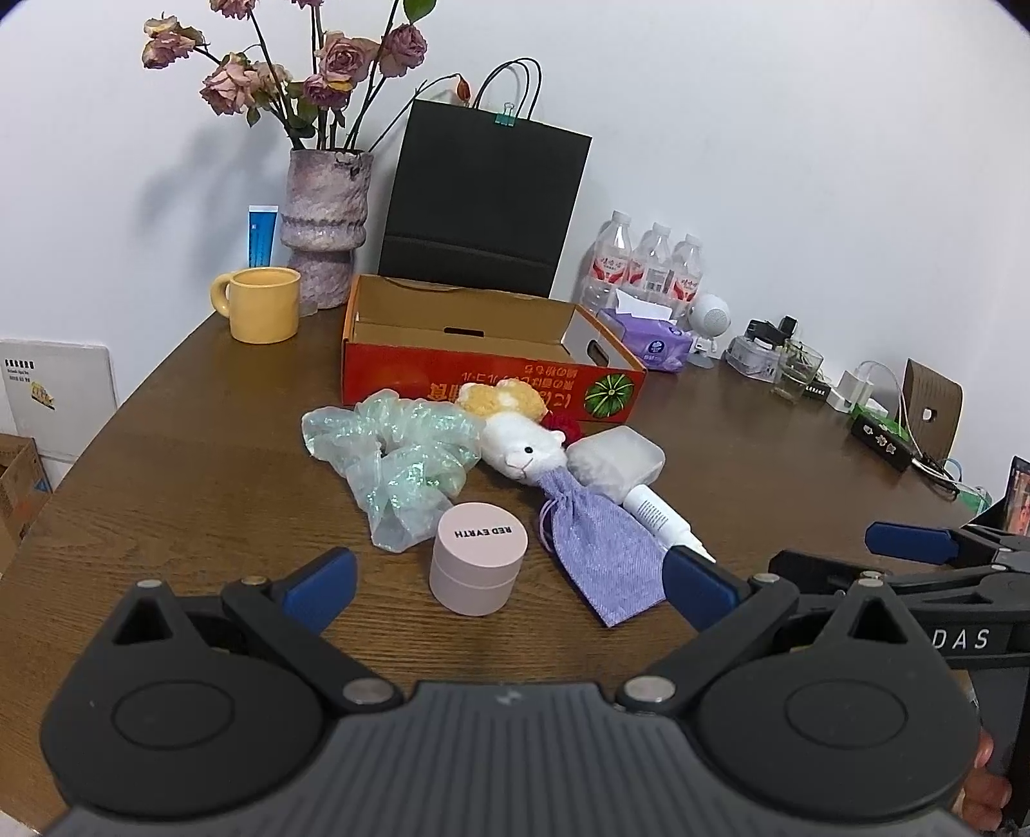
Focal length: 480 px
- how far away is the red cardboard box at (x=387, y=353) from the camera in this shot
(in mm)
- 443 millimetres
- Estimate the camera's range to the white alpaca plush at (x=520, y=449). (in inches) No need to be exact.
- 15 inches
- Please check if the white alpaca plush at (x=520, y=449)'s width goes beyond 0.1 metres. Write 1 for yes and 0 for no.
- 0
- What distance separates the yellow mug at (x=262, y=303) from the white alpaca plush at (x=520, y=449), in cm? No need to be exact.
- 37 centimetres
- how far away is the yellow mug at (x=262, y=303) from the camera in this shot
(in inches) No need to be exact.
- 20 inches
